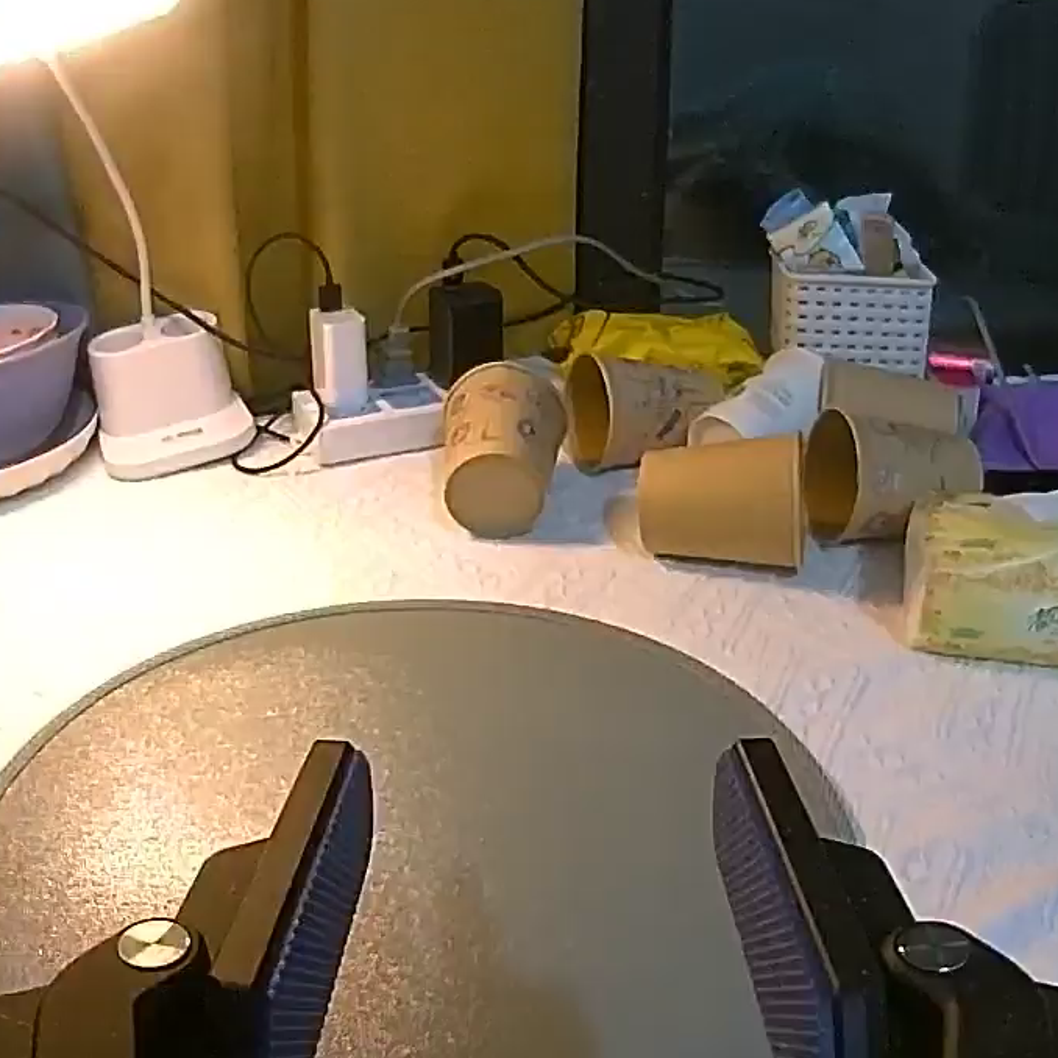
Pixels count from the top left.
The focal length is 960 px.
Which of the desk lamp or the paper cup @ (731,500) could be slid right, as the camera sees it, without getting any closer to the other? the paper cup
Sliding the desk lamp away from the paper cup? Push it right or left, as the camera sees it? left
